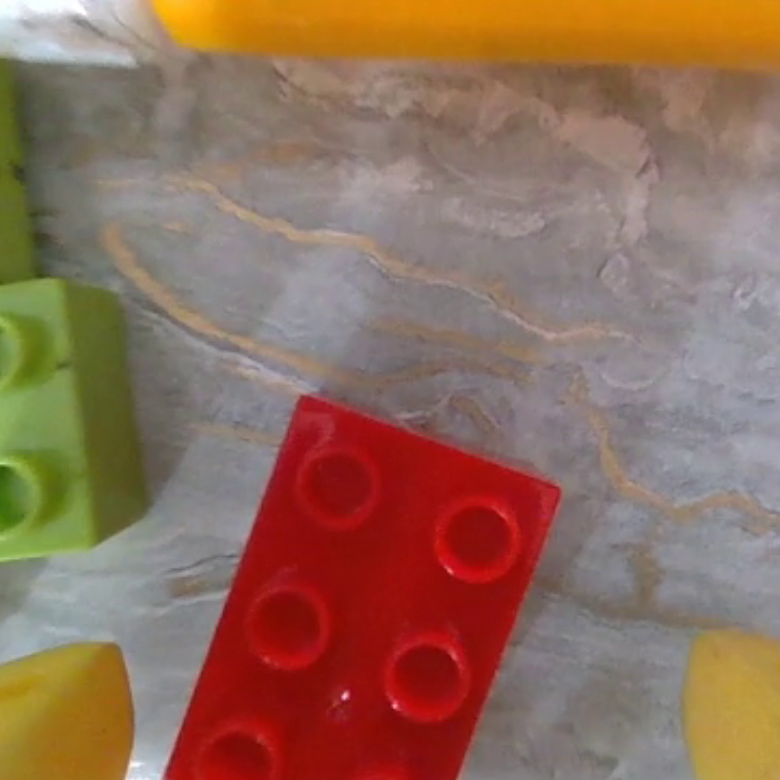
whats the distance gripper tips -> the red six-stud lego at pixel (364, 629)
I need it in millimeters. It's 7 mm.
